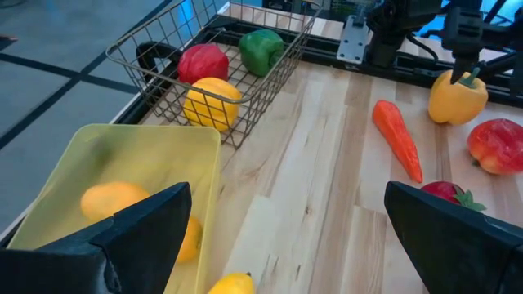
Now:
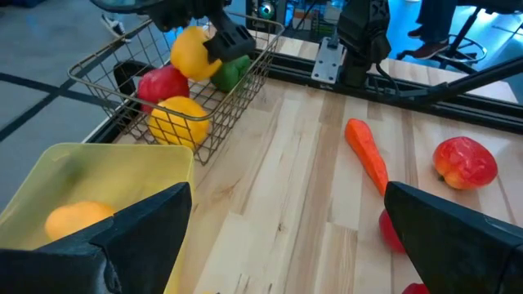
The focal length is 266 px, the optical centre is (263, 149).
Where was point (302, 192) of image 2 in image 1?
[329, 175]
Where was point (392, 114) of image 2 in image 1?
[422, 96]
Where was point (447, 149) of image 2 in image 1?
[485, 132]
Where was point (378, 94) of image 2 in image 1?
[408, 74]
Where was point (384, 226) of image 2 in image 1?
hidden
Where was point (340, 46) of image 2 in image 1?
[366, 24]
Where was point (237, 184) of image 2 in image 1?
[263, 167]
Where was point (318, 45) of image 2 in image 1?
[342, 24]
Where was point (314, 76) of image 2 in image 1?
[339, 56]
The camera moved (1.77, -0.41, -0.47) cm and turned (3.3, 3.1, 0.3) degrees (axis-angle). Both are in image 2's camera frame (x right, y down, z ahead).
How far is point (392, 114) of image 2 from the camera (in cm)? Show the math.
Match in image 1: (422, 96)
Lens distortion: small
Without the rotation = (422, 96) rotated by (-3.3, -3.1, -0.3) degrees = (401, 112)
Parallax in x = 401 - 392 = 9 px, too small to triangulate
Depth ~ 51.8 cm
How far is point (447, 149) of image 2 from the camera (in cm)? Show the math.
Match in image 1: (485, 132)
Lens distortion: small
Without the rotation = (485, 132) rotated by (-3.3, -3.1, -0.3) degrees = (461, 147)
Parallax in x = 461 - 447 = 14 px
Pixels from centre = 461 - 263 = 198 px
Depth = (focal length * move right - pixels from centre * move ahead) / parallax = (266 * 1.77 - 198 * (-0.47)) / 14 = (470.82 - (-93.06)) / 14 = 563.88 / 14 = 40.3 cm
